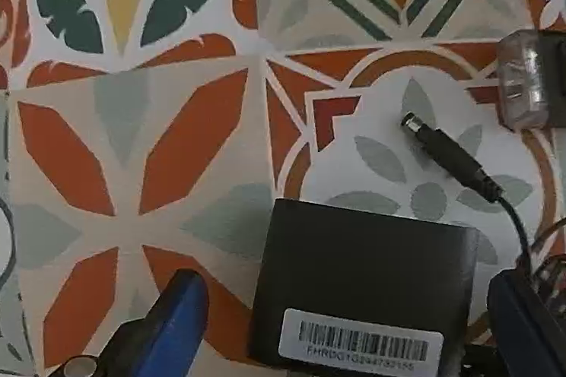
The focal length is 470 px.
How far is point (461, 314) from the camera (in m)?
0.105
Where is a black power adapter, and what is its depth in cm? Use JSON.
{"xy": [361, 295], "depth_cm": 10.4}
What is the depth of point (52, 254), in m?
0.128
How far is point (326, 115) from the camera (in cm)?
13.9
